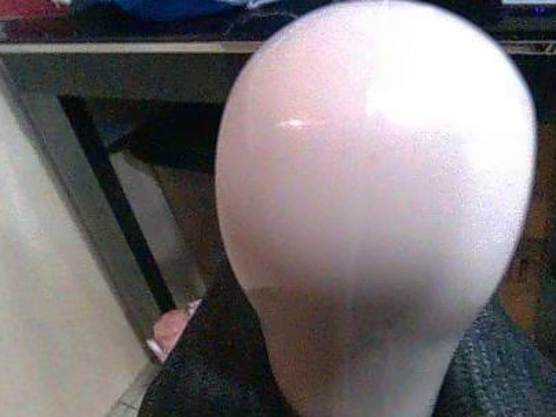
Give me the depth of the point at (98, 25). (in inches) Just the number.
25.2
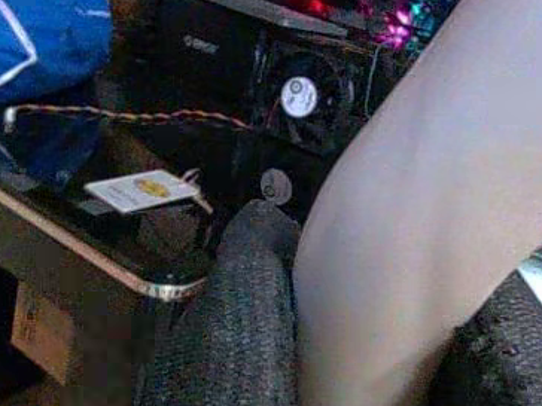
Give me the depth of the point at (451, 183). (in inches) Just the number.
2.4
